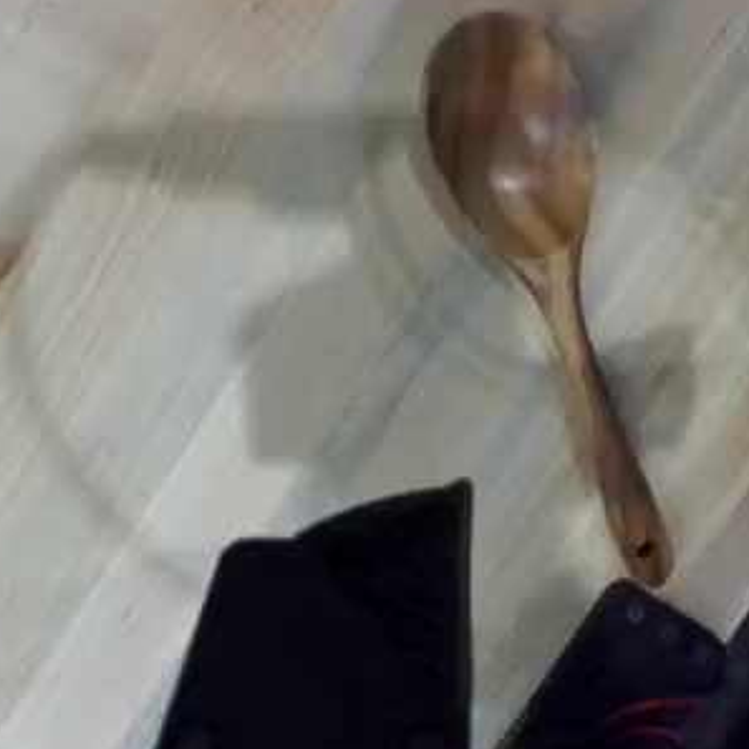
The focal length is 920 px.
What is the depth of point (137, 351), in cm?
37.1
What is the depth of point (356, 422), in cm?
39.4
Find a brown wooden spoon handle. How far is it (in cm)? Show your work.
Location: (598, 437)
Endpoints: (546, 279), (655, 586)
Size in pixels = sqrt((655 - 546)^2 + (586 - 279)^2) = 326 px
Actual size: about 15.1 cm
Distance from the camera = focal length * actual size / size in pixels = 920 * 15.1 / 326 = 42.6 cm
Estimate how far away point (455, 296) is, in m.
0.392
